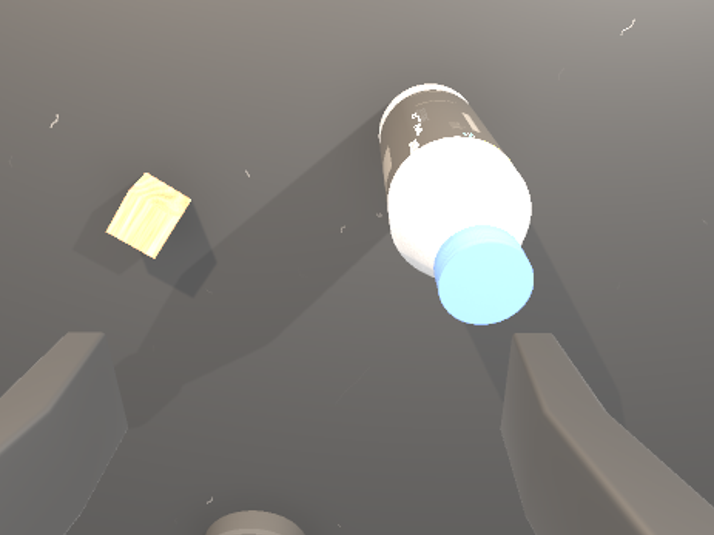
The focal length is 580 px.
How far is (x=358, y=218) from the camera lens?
0.358 metres

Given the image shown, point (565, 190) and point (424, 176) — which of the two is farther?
point (565, 190)

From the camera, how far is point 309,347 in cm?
40.5

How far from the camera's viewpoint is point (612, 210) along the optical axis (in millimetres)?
356

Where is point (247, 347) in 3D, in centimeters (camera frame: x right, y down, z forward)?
(-7.6, 5.6, 40.5)

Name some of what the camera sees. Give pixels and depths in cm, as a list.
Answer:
- bottle [455, 204]: 20.1 cm
- block [148, 215]: 32.4 cm

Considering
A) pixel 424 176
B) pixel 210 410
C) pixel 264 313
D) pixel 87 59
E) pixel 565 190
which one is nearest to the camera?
pixel 424 176

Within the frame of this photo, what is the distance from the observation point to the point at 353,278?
37.9 centimetres

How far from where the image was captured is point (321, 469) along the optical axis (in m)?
0.463

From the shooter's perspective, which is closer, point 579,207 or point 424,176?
point 424,176

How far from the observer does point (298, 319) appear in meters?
0.394

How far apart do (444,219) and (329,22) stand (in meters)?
0.160

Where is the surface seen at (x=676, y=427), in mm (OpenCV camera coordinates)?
(242, 122, 442)

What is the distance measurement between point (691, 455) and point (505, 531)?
0.532 feet

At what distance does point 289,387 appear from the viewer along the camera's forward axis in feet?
1.386

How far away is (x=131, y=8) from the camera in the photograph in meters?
0.301

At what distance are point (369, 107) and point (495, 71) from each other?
71mm

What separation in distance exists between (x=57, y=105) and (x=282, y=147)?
126mm
